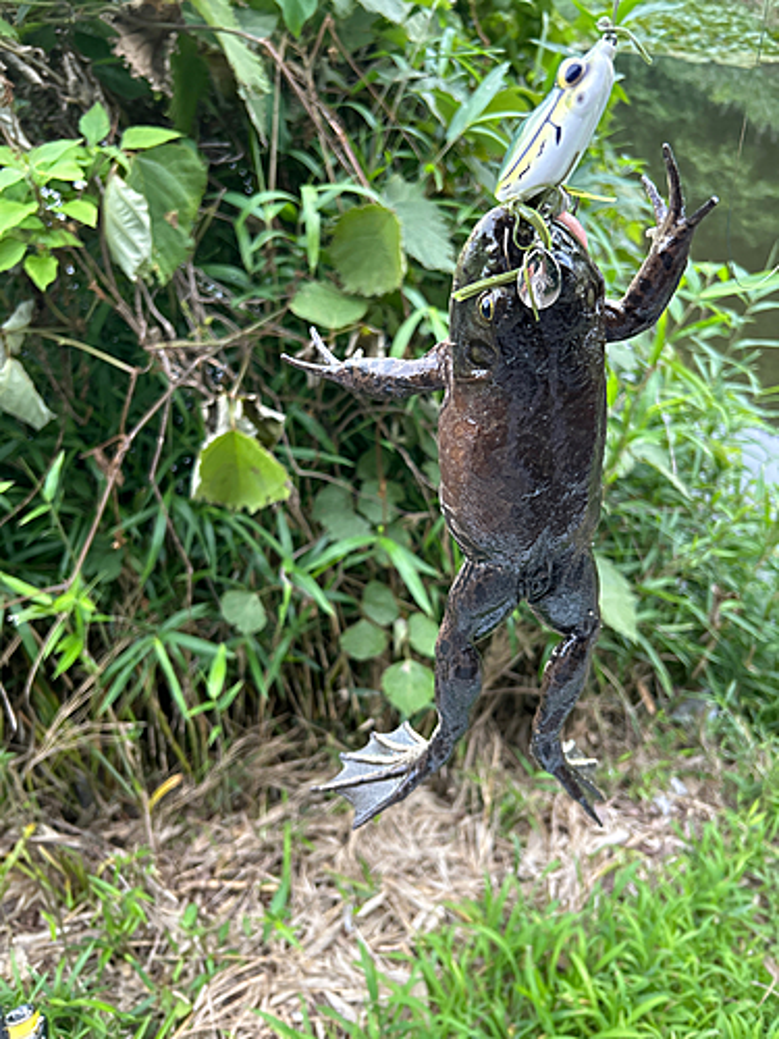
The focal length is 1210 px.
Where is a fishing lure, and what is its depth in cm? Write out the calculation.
Position in the image: (559, 125)
Endpoints: (509, 202), (615, 36)
Apparent span = sqrt((615 - 509)**2 + (202 - 36)**2) = 197 px
True span ~ 5.8 cm
Distance from the camera = focal length * true span / apparent span = 1210 * 5.8 / 197 = 35.6 cm
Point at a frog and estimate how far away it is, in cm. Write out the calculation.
Position in the image: (514, 476)
Endpoints: (408, 794), (663, 146)
Apparent span = sqrt((663 - 408)**2 + (794 - 146)**2) = 696 px
True span ~ 24.2 cm
Distance from the camera = focal length * true span / apparent span = 1210 * 24.2 / 696 = 42.1 cm
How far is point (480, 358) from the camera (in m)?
0.40
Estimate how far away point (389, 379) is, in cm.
44.7
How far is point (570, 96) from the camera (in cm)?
35.2
